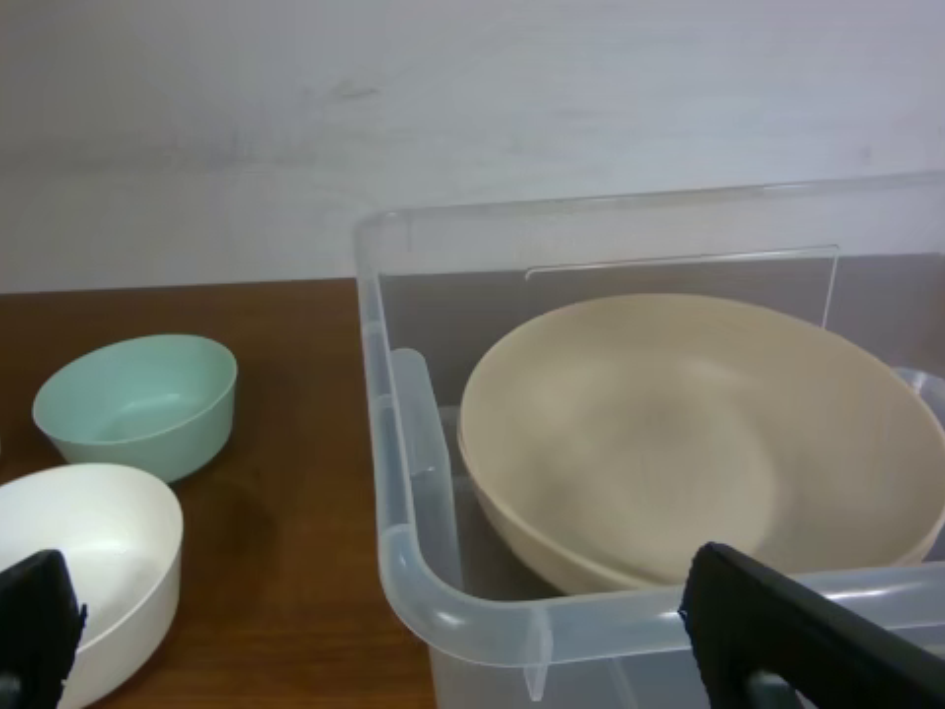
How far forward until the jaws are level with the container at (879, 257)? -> about 0.300 metres
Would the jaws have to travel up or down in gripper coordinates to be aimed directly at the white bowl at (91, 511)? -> down
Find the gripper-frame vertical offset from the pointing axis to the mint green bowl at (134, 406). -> 0.148 metres down
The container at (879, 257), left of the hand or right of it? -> right
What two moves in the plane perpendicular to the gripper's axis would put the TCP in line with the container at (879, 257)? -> 0.296 metres to the right and 0.042 metres down
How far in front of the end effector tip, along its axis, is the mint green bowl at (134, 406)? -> about 0.301 metres
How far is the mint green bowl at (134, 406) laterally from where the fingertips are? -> 0.172 metres to the left
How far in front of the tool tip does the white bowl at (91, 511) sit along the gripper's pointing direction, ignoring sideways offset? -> about 0.178 metres
